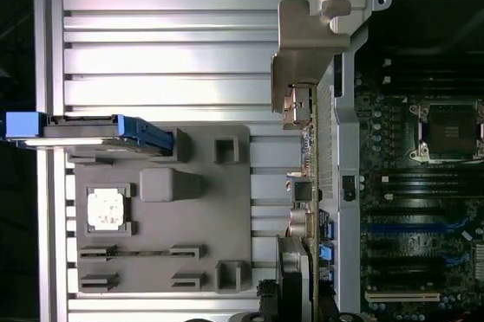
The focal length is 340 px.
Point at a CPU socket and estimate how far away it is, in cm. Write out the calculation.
Position in the image: (449, 134)
Edges: (449, 100), (449, 161)
Size in the image = 161 - 100 = 61 px
Real size: about 7.3 cm
Distance from the camera = focal length * real size / size in the image = 340 * 7.3 / 61 = 40.7 cm
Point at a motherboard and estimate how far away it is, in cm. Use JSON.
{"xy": [457, 186], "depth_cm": 41.0}
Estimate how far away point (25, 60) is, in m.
1.263
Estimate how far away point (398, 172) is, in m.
0.409
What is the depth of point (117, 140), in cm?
28.1
